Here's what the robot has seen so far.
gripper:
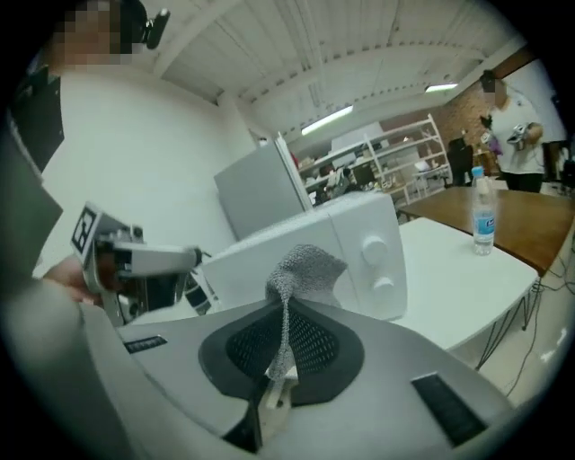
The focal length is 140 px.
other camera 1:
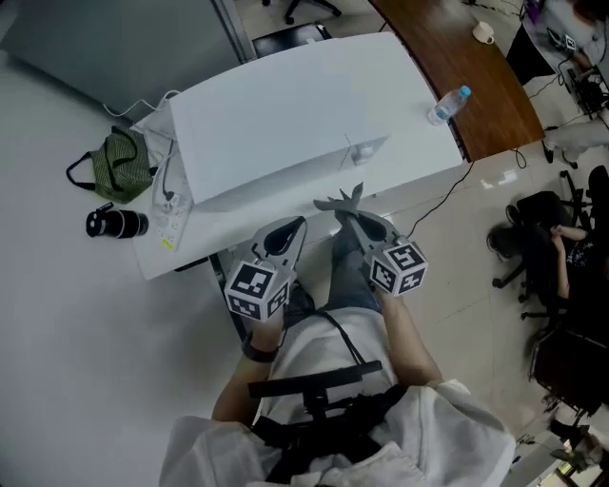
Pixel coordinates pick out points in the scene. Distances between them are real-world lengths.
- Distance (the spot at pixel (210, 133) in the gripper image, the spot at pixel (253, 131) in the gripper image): 615 mm
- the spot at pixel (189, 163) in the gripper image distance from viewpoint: 863 mm
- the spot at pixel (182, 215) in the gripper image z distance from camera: 732 mm
